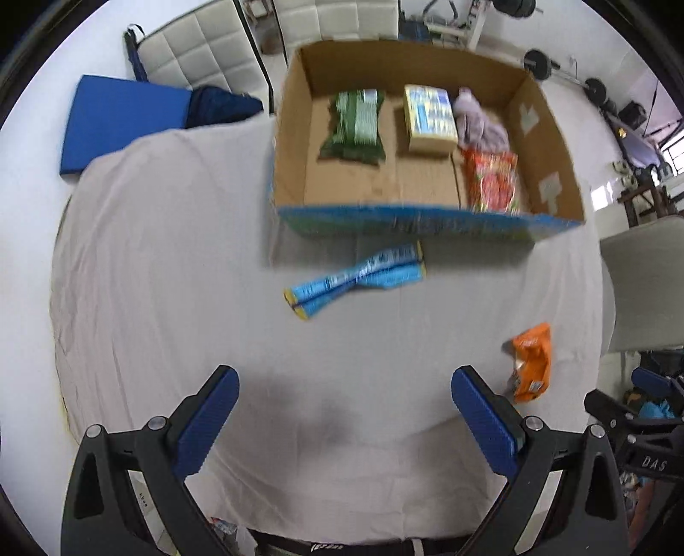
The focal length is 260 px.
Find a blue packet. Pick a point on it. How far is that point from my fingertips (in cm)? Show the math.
Where the fingertips would meet: at (342, 358), depth ≈ 13.1 cm
Blue packet: at (354, 280), depth ≈ 30.1 cm
Forward = object depth − fingertip depth = 30.1 − 13.1 = 17.0 cm
Right of the fingertips ≈ 1.3 cm
Down from the fingertips ≈ -4.6 cm
Distance = √(forward² + right² + down²) = √(17.0² + 1.3² + (-4.6)²) = 17.7 cm
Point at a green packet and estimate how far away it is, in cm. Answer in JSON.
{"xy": [354, 126], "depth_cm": 27.9}
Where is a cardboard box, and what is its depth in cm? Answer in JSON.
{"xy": [427, 223], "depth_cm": 25.3}
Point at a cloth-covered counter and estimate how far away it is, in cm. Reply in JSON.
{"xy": [170, 299], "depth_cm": 32.5}
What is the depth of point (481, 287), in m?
0.300
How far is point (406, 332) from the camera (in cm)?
30.2
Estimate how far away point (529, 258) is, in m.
0.298
